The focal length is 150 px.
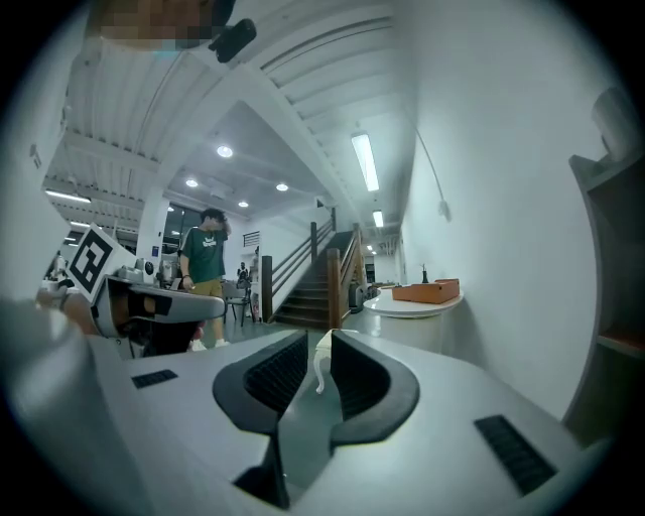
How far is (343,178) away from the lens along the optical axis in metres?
2.620

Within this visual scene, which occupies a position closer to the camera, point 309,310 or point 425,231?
point 425,231

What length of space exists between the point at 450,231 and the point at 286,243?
10.882 ft

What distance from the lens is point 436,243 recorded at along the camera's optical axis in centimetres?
124.9

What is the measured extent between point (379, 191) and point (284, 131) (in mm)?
2371

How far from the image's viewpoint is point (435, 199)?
3.578 ft

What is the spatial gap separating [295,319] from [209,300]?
2709 mm

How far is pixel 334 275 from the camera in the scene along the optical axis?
222.3 cm

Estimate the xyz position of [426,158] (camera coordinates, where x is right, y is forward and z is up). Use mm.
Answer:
(922, 1046, 870)

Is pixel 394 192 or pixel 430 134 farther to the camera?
pixel 394 192

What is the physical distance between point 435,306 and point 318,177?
2.311 metres

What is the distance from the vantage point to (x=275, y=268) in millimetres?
3103

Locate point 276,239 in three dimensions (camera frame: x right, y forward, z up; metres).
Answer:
(-1.044, 3.377, 0.407)

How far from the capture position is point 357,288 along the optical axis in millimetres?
3413

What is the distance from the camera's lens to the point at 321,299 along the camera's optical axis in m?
2.836

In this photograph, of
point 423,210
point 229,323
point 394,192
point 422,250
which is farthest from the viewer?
point 394,192

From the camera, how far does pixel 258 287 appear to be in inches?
117.09

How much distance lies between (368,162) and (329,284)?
5.718 feet

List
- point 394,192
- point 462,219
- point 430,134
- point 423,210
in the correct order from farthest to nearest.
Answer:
point 394,192 → point 423,210 → point 430,134 → point 462,219

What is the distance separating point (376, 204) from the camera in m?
3.617

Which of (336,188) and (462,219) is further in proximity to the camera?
(336,188)

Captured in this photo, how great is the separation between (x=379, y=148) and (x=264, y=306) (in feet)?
10.881

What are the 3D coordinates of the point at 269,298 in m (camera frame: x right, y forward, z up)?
(-1.036, 2.840, -0.820)
